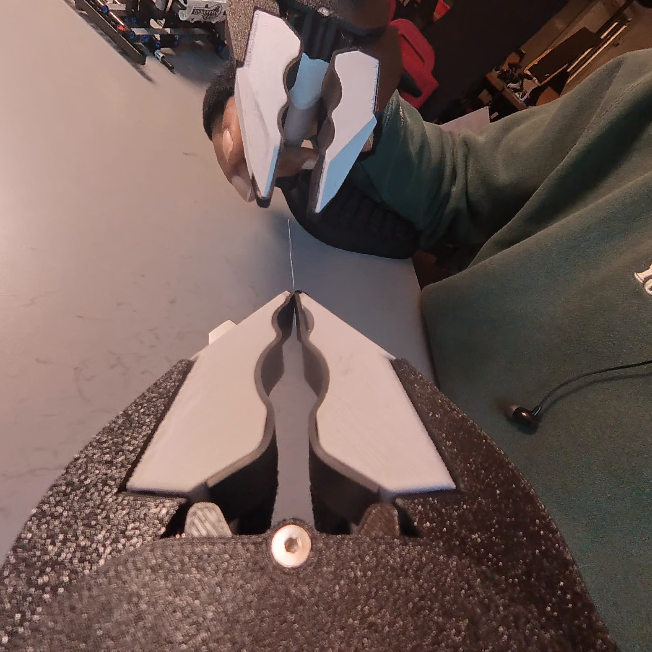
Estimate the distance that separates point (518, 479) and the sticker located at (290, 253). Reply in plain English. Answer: Measured in 3D, the distance from point (518, 479) to the sticker located at (290, 253) is 253 mm.
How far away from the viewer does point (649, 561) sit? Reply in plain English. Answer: Point (649, 561) sits 190 mm from the camera.
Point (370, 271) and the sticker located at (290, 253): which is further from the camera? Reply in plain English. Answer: Of point (370, 271) and the sticker located at (290, 253), the more remote from the camera is point (370, 271).
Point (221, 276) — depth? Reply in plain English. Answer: The image puts point (221, 276) at a depth of 234 mm.
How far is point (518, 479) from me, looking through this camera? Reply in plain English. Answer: The estimated depth of point (518, 479) from the camera is 69 mm.
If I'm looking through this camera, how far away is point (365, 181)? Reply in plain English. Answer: The camera is separated from point (365, 181) by 365 mm.
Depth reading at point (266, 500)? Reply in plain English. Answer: Point (266, 500) has a depth from the camera of 170 mm.
